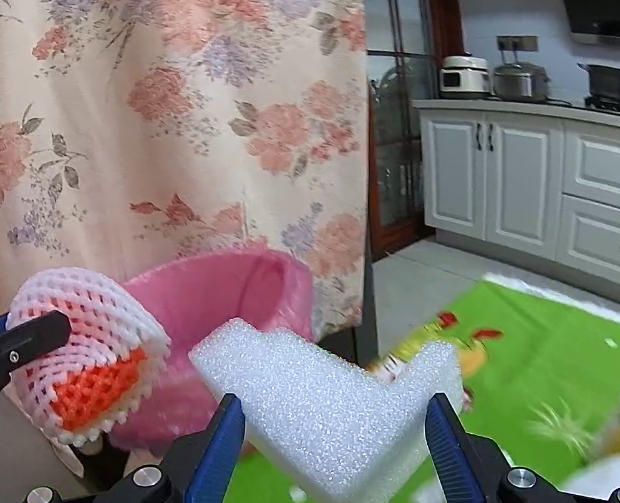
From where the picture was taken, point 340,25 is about 57.4 centimeters away.
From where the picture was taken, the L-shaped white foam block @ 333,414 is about 10.6 centimeters away.
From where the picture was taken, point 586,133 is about 118.5 centimeters away.
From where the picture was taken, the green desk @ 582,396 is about 23.8 centimeters away.
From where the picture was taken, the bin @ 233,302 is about 45.8 centimeters away.
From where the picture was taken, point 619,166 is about 110.8 centimeters away.
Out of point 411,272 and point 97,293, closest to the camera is point 97,293.
